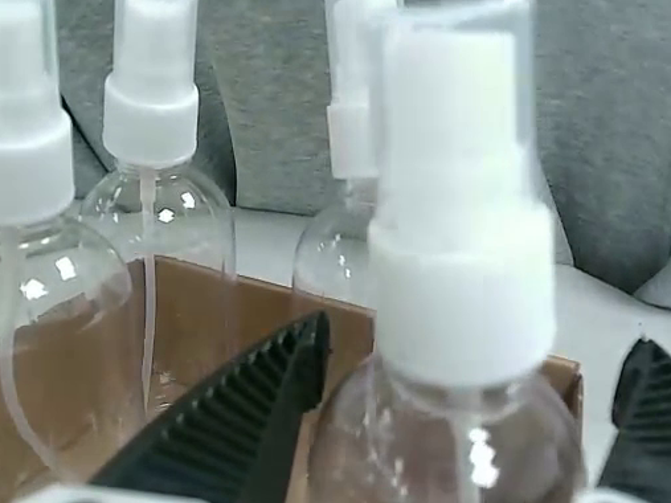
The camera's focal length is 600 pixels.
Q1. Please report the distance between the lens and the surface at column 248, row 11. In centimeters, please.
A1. Approximately 35.9 centimeters.

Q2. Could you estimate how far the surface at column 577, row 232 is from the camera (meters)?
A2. 0.366 meters or so.

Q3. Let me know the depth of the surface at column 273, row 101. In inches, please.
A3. Close to 15.1 inches.

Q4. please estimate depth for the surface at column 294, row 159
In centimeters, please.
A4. Somewhere near 40.5 centimeters.

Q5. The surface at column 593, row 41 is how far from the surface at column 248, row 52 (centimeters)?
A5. Straight line: 20.3 centimeters.

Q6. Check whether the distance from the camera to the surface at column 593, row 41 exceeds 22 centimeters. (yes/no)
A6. yes

